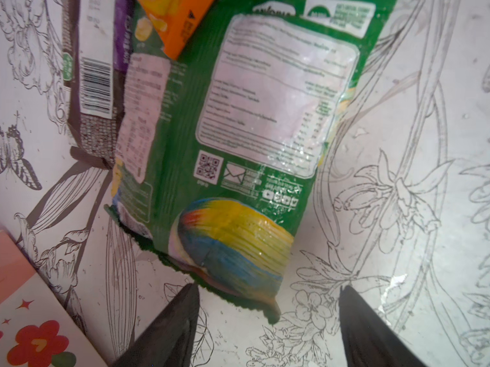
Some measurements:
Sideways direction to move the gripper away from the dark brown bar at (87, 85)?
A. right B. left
A
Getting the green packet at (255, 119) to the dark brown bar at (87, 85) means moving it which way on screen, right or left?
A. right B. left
B
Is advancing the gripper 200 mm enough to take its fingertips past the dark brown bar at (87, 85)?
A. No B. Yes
B
